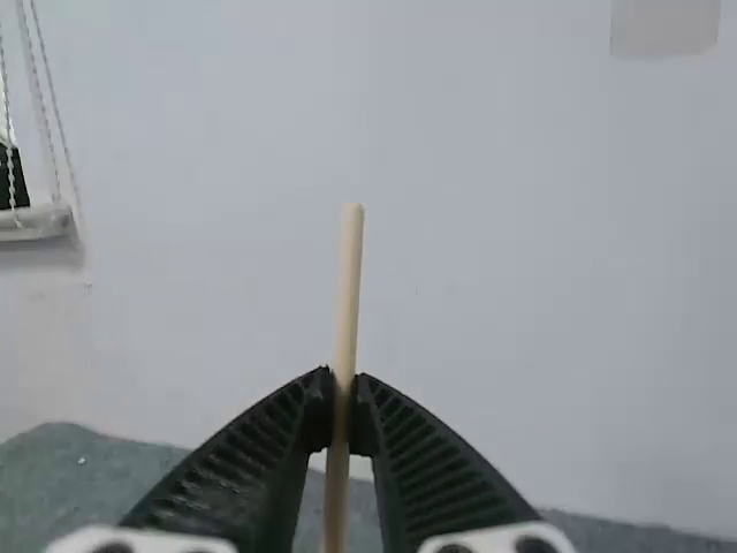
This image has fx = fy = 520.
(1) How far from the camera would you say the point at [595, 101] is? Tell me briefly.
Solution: 338 mm from the camera.
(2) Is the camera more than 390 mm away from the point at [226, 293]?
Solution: Yes.
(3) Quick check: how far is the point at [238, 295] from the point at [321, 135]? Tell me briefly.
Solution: Close to 173 mm.
